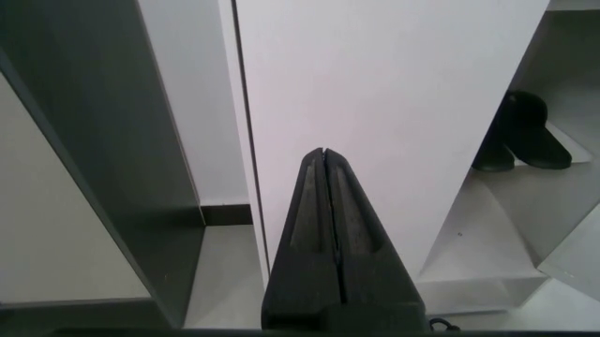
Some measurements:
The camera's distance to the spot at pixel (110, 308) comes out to 50.9 centimetres.
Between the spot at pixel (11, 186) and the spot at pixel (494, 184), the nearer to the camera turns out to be the spot at pixel (11, 186).
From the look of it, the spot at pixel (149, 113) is 46.0 centimetres from the camera.
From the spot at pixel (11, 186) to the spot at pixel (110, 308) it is 29.8 centimetres.
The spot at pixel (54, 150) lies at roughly 28.0 centimetres from the camera.
